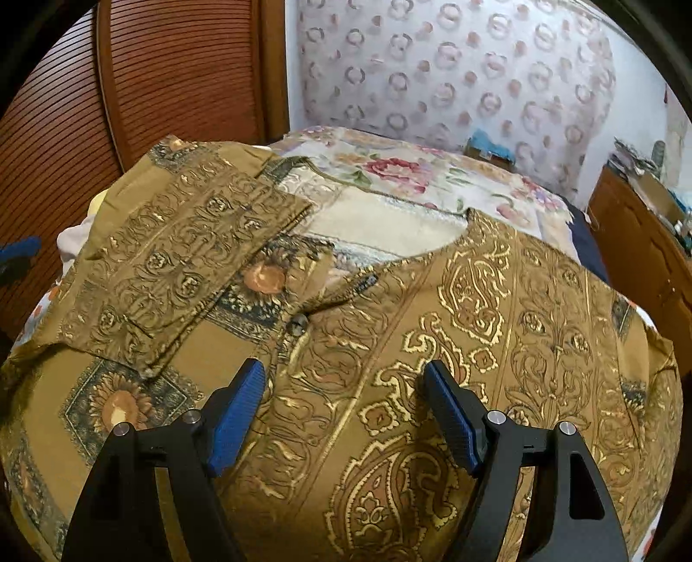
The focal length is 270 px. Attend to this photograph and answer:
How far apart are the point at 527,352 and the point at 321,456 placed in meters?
0.126

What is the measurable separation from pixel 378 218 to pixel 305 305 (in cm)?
9.9

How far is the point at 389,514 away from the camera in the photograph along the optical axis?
0.084m

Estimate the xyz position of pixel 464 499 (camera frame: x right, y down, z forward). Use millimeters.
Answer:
(48, 85, 81)

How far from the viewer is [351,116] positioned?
1666mm

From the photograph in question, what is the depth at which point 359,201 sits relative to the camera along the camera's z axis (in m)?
0.218

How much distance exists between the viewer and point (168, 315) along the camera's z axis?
12.1 cm

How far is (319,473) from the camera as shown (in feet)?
0.313

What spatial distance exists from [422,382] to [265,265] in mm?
107

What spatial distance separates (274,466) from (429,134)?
6.261 feet

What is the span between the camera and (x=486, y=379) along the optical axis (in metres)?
0.126

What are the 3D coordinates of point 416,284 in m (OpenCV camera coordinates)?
(0.043, -0.004, 0.167)

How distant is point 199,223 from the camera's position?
0.150 m

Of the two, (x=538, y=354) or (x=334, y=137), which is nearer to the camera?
(x=538, y=354)

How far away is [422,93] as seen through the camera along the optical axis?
54.40 inches

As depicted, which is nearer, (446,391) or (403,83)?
(446,391)

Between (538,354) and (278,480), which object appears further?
(538,354)

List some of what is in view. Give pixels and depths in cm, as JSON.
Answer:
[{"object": "shirt", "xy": [432, 324], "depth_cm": 14.9}]
